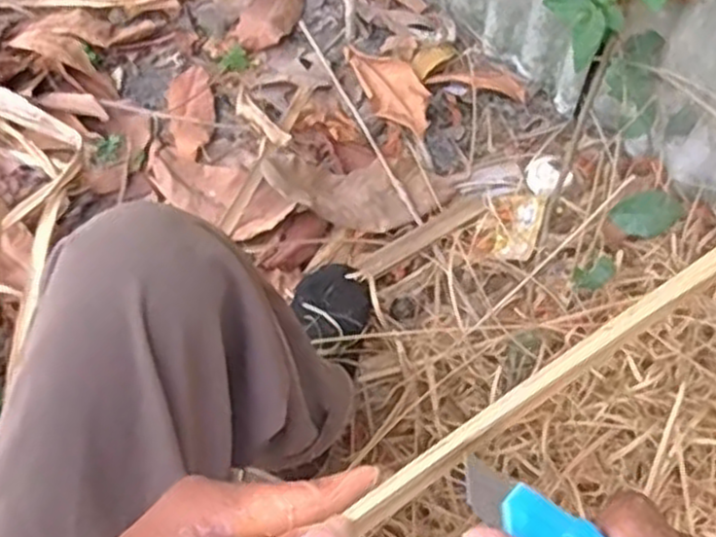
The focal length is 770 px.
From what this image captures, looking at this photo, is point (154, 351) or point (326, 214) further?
point (326, 214)

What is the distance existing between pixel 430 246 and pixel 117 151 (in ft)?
1.499

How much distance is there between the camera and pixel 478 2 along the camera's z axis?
1.085 meters

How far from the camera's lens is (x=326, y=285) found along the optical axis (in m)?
0.877

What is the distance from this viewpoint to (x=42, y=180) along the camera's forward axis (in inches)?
42.06

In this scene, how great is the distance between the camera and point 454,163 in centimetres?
102.1

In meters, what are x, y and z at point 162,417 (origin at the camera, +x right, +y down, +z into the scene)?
(-0.106, 0.081, 0.419)

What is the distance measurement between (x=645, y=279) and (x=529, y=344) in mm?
149

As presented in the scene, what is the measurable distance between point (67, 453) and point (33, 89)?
864mm

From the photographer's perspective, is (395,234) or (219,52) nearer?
(395,234)

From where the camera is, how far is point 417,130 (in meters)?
1.035

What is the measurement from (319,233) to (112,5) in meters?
0.561

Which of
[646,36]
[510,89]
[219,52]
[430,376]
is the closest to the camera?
[430,376]

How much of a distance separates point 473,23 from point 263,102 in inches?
12.81

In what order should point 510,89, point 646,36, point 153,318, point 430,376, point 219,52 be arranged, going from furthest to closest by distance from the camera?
point 219,52 → point 510,89 → point 646,36 → point 430,376 → point 153,318

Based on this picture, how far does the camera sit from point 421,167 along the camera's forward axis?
995mm

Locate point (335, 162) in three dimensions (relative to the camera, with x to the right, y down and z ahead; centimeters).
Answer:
(-3.0, -13.9, 100.7)

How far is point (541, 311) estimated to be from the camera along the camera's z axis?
0.850 m

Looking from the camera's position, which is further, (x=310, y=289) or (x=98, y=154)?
(x=98, y=154)

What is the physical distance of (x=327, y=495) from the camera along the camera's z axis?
0.910ft

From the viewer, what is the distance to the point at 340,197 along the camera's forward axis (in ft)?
3.152

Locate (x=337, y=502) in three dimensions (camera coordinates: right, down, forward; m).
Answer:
(-0.008, 0.084, 0.277)

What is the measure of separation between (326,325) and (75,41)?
0.641 metres
